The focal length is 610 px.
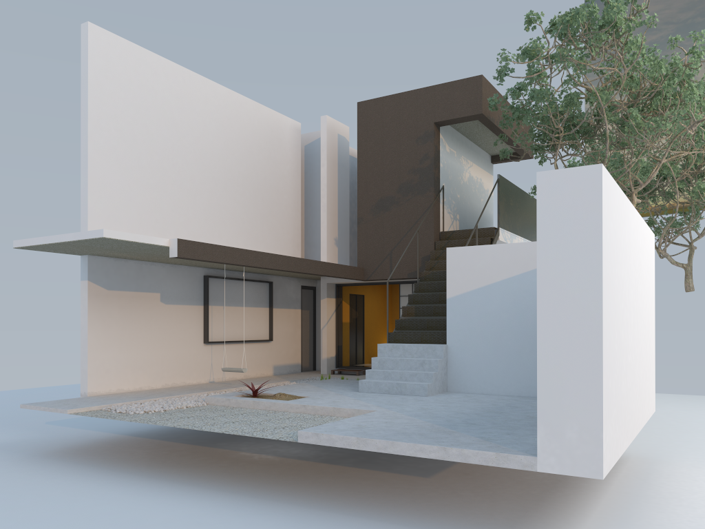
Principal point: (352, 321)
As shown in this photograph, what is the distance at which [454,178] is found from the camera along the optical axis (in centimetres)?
1282

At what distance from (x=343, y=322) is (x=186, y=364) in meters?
4.23

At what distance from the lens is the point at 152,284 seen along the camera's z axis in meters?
10.5

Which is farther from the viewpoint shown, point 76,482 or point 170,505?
point 76,482

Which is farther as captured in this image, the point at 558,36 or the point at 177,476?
the point at 558,36

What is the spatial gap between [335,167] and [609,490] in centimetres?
963

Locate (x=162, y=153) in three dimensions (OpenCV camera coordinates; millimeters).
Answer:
(-3324, -2943, 10651)

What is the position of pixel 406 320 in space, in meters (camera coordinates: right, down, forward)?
(0.92, -0.02, 10.31)

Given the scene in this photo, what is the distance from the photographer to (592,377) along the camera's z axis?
15.0 feet

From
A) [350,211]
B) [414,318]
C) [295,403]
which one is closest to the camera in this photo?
[295,403]

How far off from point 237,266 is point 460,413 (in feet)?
19.0

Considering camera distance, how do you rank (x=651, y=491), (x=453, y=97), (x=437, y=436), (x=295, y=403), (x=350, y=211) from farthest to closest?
(x=350, y=211), (x=453, y=97), (x=295, y=403), (x=651, y=491), (x=437, y=436)

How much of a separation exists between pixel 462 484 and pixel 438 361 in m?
2.65

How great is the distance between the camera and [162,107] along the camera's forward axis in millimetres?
10646

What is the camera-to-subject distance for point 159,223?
1058 cm

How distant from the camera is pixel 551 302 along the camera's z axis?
4.73m

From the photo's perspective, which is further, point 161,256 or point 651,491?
point 161,256

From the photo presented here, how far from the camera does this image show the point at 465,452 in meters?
5.09

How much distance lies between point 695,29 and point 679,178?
870cm

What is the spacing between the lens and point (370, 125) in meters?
12.7

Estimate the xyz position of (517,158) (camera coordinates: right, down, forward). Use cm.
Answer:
(395, -392, 1456)

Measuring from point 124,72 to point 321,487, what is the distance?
756 cm

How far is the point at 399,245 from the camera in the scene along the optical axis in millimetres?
12305
